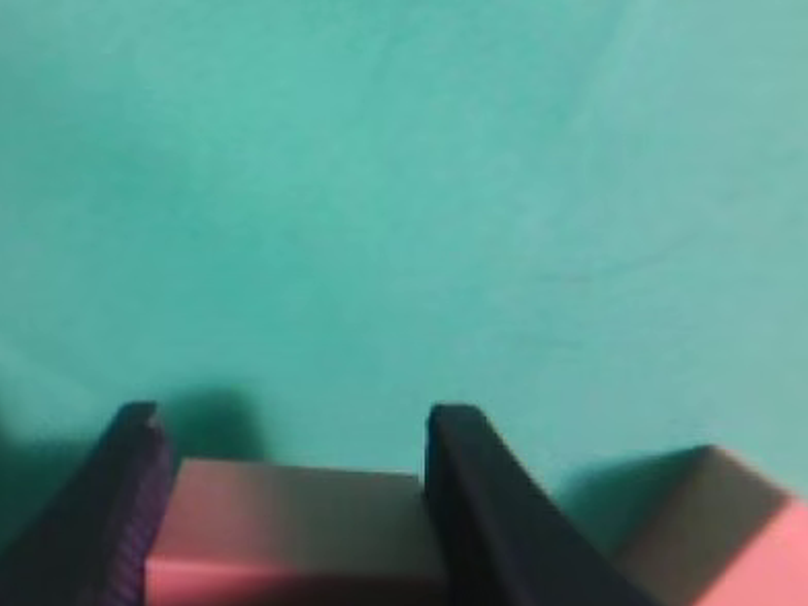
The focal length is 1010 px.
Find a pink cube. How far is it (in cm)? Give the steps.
Position in the image: (293, 580)
Opposite edges: (147, 586), (442, 586)
Size in pixels = 442 - 147 = 295 px
Real size ≈ 3.0 cm
Depth = focal length * real size / size in pixels = 1010 * 3.0 / 295 = 10.3 cm
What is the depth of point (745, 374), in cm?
15.9
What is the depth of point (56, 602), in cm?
7.8
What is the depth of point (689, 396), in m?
0.160
